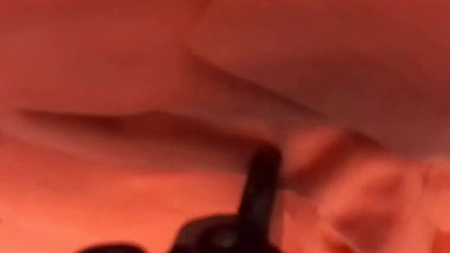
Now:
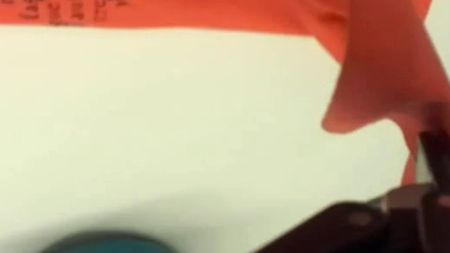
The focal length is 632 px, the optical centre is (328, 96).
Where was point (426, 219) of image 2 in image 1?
on the gripper
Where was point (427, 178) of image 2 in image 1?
on the gripper
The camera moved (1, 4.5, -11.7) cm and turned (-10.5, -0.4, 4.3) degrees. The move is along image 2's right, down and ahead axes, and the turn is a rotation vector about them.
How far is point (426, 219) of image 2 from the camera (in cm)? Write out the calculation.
In image 1: it moves with the camera, so can't triangulate
Depth by eye ≈ 12.1 cm
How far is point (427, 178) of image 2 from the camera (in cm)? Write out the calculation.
In image 1: it moves with the camera, so can't triangulate
Depth by eye ≈ 14.7 cm
